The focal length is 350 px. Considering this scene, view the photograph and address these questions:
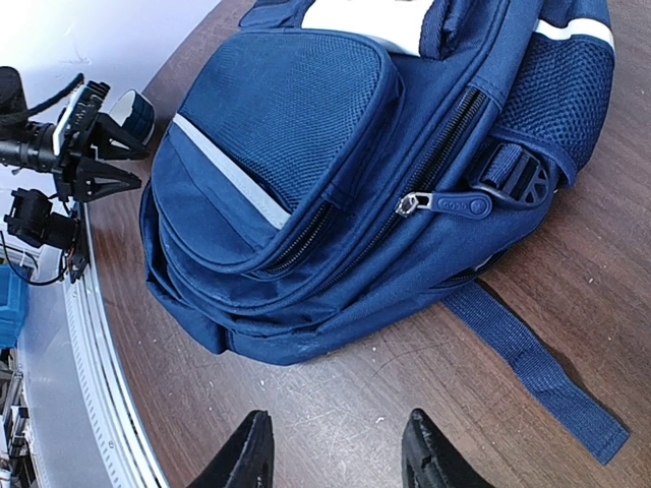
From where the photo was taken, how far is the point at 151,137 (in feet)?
1.596

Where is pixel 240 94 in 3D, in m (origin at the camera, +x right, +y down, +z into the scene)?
(-0.063, -0.103, 0.220)

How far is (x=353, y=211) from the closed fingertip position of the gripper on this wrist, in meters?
0.099

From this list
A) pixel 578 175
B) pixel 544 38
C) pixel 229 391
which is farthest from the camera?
pixel 229 391

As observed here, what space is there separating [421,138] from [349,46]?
0.065m

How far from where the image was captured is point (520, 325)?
0.183m

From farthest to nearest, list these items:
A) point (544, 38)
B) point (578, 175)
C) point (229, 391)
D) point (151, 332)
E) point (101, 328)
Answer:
point (101, 328) → point (151, 332) → point (229, 391) → point (578, 175) → point (544, 38)

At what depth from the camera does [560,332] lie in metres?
0.170

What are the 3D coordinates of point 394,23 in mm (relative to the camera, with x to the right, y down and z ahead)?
(34, -117, 158)

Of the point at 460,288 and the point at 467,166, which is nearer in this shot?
the point at 467,166

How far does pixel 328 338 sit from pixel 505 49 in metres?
0.192

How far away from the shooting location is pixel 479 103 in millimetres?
145

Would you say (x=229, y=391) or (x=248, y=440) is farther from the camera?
(x=229, y=391)

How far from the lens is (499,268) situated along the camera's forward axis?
200 millimetres

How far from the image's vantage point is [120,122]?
44.0 centimetres

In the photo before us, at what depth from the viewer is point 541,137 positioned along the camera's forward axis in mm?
144

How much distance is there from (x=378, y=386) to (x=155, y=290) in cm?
19.5

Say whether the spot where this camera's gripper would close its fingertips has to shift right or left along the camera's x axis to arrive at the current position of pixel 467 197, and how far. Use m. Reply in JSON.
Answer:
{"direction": "right", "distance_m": 0.061}

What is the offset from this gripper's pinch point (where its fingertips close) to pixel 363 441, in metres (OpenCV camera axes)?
(0.021, 0.081, 0.115)

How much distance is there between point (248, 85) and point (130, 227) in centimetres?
32.7

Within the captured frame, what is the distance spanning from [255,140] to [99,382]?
42.1 cm

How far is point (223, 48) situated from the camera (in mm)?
271

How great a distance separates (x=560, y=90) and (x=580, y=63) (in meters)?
0.020

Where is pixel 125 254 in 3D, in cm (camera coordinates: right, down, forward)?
(-28.5, 1.8, 42.2)

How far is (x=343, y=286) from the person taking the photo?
0.175 m

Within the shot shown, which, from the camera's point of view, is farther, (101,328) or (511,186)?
(101,328)

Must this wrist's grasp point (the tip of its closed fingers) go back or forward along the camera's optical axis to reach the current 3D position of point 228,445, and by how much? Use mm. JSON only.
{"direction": "back", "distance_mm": 22}
